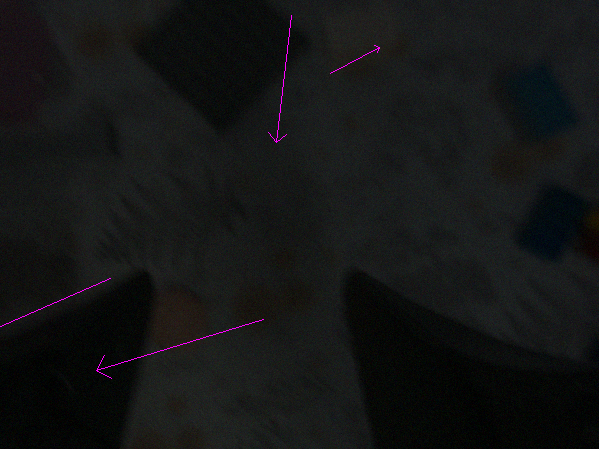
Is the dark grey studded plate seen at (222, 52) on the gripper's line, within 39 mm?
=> no
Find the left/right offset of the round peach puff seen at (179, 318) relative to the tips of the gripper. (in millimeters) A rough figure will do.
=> left: 65 mm
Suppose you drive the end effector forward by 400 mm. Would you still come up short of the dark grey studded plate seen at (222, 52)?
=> no
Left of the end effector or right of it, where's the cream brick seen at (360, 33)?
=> right
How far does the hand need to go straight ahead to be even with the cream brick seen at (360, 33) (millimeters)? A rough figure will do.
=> approx. 295 mm
